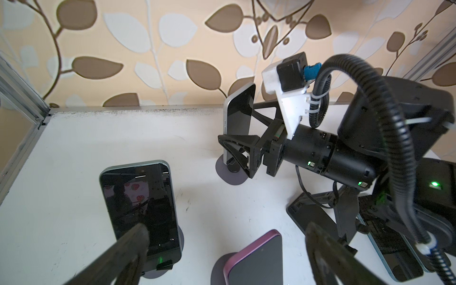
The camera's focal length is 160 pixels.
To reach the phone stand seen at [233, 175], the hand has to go right.
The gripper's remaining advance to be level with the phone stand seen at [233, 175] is 237mm.
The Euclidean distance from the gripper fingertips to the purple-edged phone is 103mm.
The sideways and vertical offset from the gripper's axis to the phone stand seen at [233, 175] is 18mm to the right and 144mm down.
